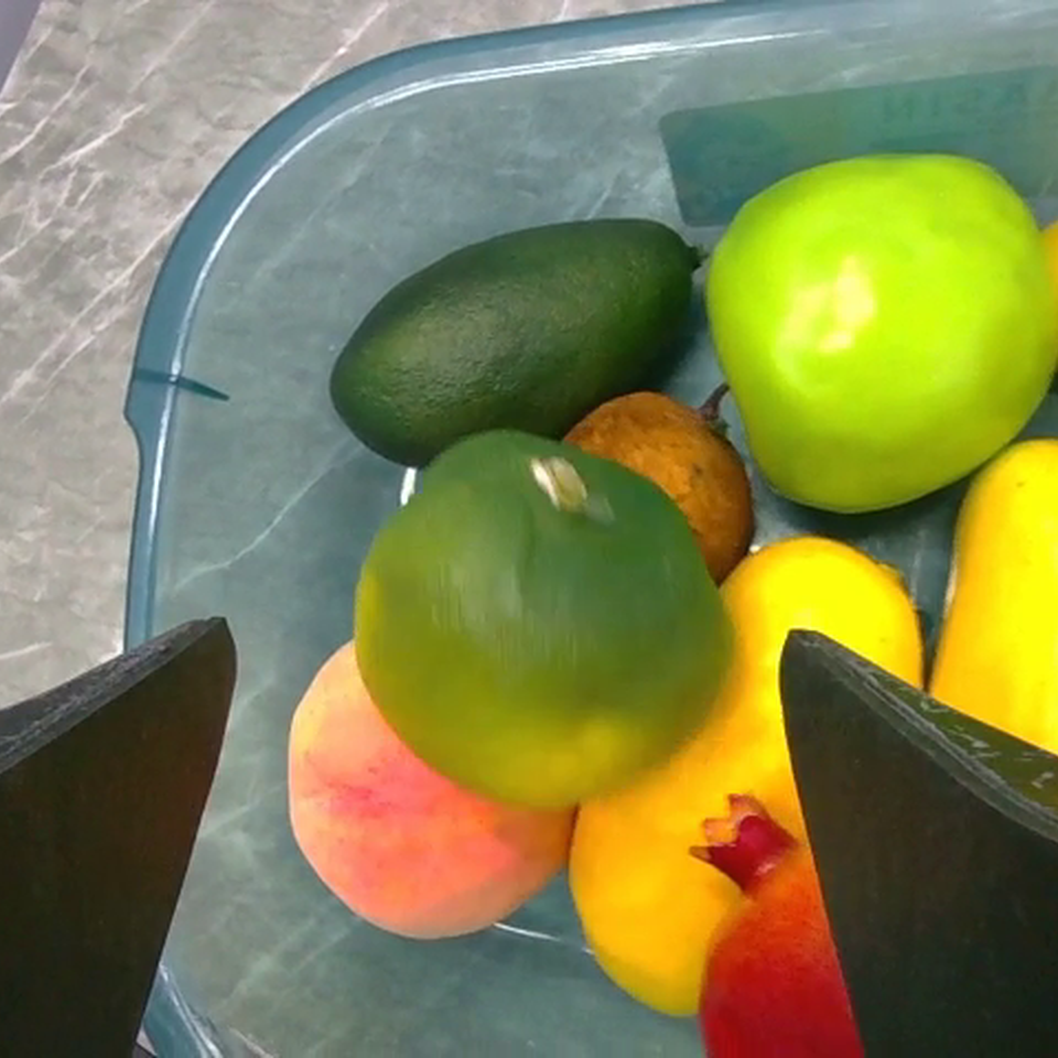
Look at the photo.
- how wide would u say the green round fruit seen at x=543, y=633 is
- 7.1 cm
